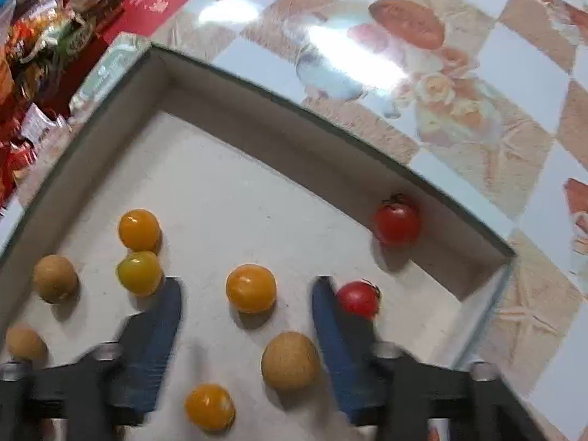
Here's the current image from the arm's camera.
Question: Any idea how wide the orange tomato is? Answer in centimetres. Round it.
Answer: Just about 2 cm.

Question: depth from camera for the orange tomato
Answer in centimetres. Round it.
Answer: The orange tomato sits about 14 cm away.

